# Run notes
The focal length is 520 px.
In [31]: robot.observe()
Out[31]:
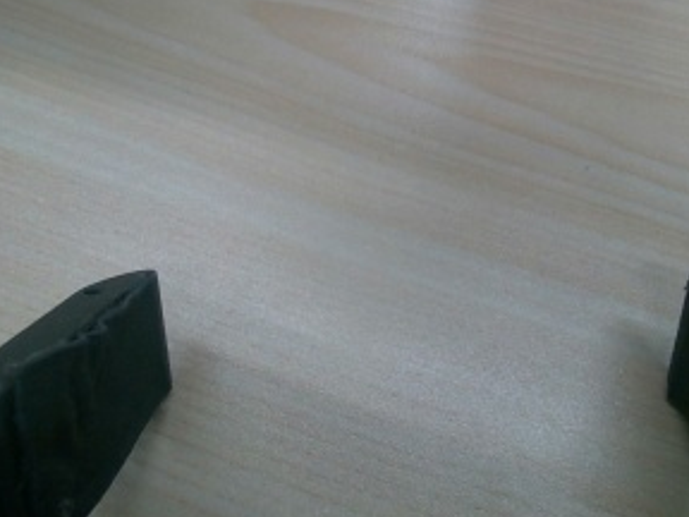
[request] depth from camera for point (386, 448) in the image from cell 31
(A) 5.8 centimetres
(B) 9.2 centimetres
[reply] B
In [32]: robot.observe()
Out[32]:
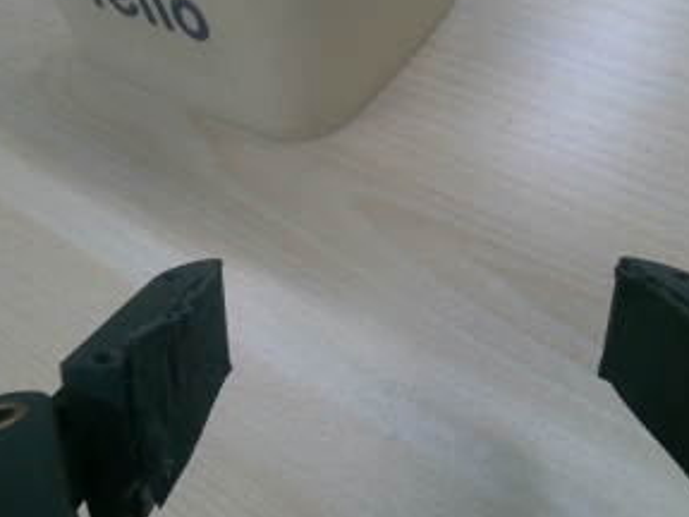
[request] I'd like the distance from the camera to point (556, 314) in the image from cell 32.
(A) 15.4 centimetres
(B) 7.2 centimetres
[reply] A
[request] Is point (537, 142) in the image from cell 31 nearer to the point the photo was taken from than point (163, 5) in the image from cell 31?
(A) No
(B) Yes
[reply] B
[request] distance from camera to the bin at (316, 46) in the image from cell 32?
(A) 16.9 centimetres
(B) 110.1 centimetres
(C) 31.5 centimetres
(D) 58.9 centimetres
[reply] A
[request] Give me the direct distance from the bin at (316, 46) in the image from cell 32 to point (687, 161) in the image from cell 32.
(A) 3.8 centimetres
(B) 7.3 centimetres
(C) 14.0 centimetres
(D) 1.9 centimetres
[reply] C
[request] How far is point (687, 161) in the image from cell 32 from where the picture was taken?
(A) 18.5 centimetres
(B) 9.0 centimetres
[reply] A
